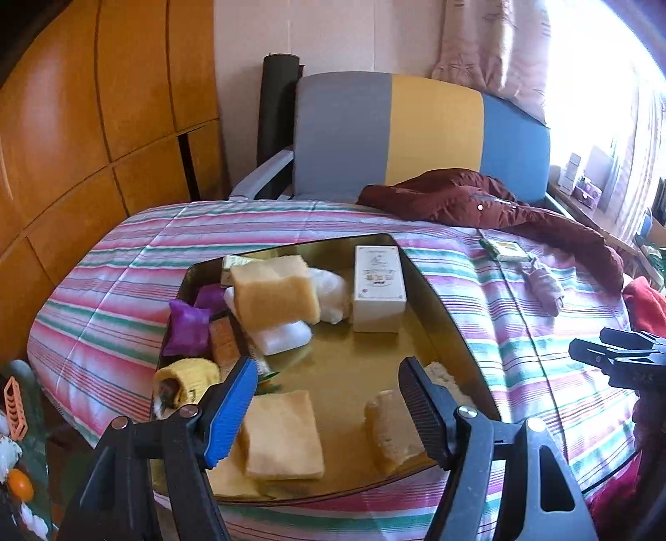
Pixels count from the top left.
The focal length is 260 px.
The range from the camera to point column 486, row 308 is 314 mm.
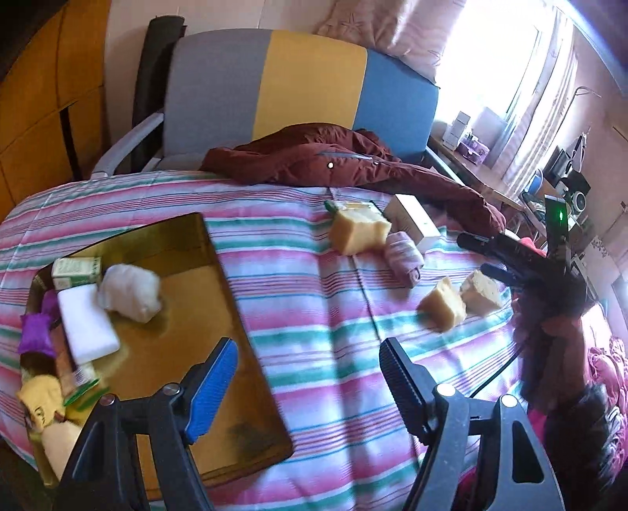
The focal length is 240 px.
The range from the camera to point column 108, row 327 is 187 mm.
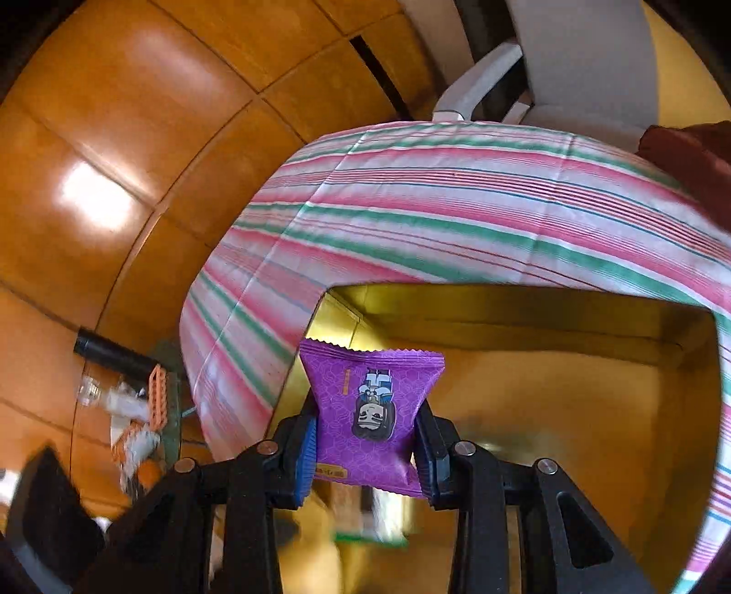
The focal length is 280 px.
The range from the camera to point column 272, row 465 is 74 mm.
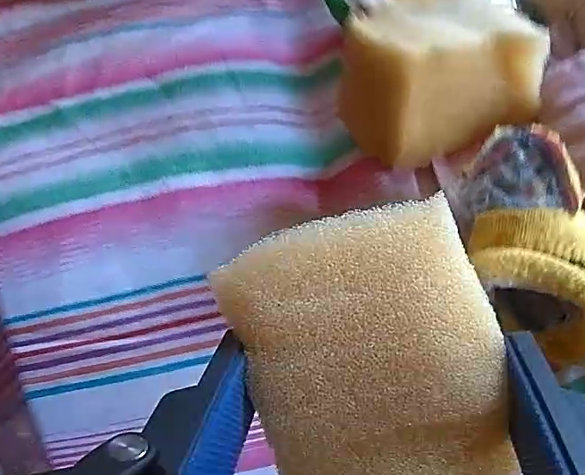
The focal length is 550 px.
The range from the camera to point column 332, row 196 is 228 mm.
